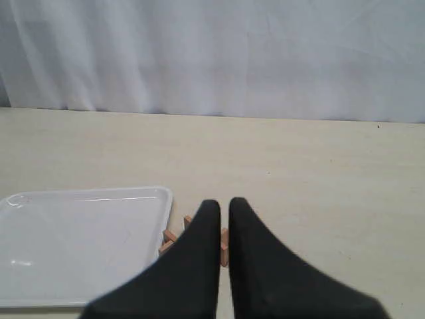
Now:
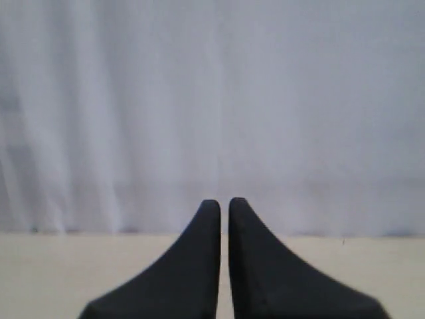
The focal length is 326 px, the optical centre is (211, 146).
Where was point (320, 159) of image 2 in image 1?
[367, 34]
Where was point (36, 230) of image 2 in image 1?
[66, 108]
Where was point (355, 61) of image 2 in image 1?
out of view
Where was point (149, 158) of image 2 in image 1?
[174, 33]
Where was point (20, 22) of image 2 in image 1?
out of view
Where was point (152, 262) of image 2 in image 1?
[179, 139]
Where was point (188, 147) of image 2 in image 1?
[216, 20]
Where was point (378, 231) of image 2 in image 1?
[418, 117]
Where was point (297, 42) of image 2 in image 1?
out of view
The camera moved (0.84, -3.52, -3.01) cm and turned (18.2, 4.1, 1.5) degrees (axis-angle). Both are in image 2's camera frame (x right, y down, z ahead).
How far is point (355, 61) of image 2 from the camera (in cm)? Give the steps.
Same point in image 1: out of view, so can't triangulate
Depth ≈ 59.2 cm
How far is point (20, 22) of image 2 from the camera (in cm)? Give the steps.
Same point in image 1: out of view, so can't triangulate
Depth ≈ 67.4 cm
